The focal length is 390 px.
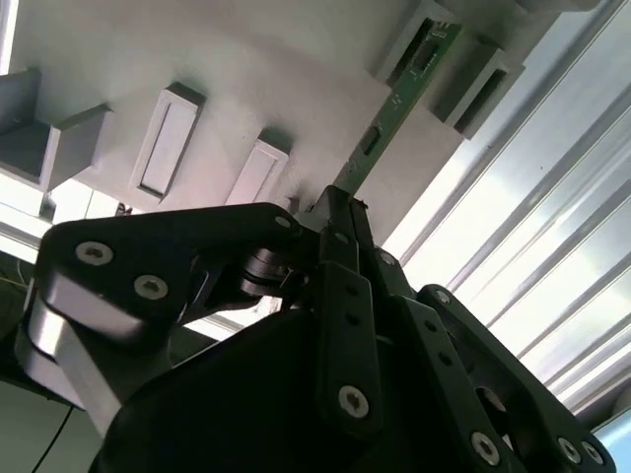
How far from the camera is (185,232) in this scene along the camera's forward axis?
0.305 feet

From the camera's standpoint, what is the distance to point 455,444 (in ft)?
0.212

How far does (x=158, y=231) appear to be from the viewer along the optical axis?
0.291 feet

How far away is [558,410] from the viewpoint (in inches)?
3.63

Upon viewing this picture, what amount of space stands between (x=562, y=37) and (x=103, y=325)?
21.5 cm

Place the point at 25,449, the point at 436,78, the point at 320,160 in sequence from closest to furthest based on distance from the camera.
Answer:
the point at 436,78, the point at 320,160, the point at 25,449

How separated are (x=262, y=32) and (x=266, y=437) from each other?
165 mm

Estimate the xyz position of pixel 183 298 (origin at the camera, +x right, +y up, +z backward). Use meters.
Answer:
(-0.025, -0.012, -0.075)

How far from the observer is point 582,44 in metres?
0.179

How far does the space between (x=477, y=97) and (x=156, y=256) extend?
147 millimetres

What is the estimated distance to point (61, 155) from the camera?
0.551 ft

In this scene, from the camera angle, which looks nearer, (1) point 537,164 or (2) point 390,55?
(2) point 390,55

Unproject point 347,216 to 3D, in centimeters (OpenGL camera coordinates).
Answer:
(1.2, 0.6, -14.3)

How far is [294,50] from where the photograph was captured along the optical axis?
0.575 ft

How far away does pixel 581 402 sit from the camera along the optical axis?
299mm

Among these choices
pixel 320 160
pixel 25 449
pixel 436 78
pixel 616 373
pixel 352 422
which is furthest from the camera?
pixel 25 449

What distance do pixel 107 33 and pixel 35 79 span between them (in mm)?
43

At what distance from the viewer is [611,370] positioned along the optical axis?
0.281 meters

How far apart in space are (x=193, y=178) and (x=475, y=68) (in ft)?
0.474

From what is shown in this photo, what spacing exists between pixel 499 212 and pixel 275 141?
0.132m

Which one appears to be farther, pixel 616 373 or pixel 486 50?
pixel 616 373

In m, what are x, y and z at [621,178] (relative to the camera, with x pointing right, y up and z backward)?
(0.167, 0.030, -0.210)

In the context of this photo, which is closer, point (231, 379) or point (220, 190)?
point (231, 379)
